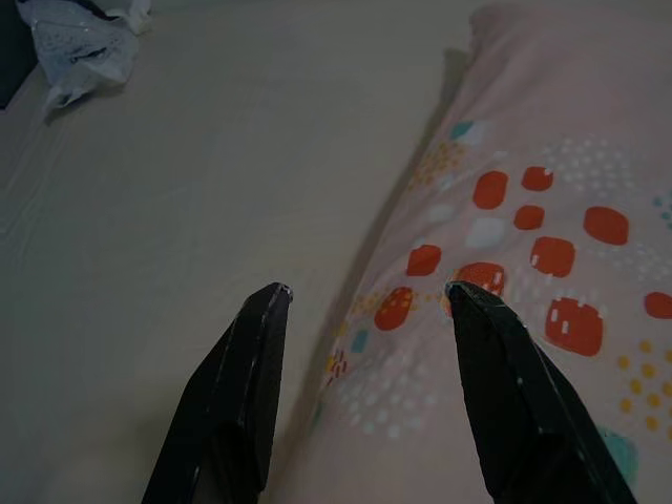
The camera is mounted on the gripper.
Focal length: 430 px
**Distance of the spot at [629, 107] relative to the pillow at [546, 211]?**
Approximately 14.0cm

**Distance of the spot at [139, 198] relative to the spot at [114, 265]?**
Approximately 10.1cm

**Distance of the spot at [70, 148] relative to the spot at [532, 366]?**
Approximately 71.7cm

